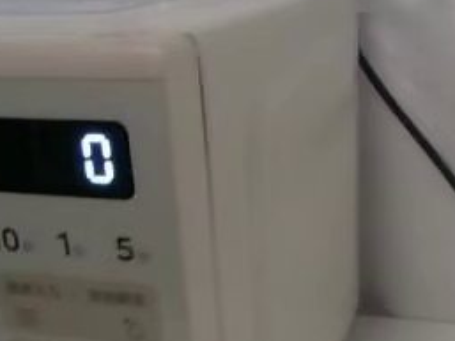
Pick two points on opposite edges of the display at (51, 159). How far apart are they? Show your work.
True size ≈ 2.2 cm
Edges: (51, 193), (53, 120)
Apparent size = √((53 − 51)² + (193 − 120)²) = 73 px
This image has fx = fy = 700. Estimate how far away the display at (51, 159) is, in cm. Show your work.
Distance from the camera = focal length × true size / apparent size = 700 × 2.2 / 73 = 21.1 cm
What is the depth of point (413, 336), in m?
0.517
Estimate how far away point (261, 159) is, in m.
0.273
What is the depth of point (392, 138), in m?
0.489
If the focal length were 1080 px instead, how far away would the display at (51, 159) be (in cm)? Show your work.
Distance from the camera = focal length × true size / apparent size = 1080 × 2.2 / 73 = 32.5 cm
